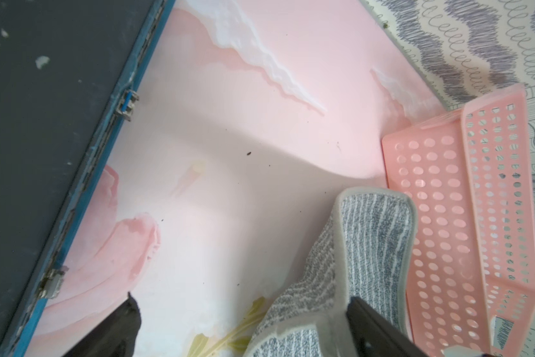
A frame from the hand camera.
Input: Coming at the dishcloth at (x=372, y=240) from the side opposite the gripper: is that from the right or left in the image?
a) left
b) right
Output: b
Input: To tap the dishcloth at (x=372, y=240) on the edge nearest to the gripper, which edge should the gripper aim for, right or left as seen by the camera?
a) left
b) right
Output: a
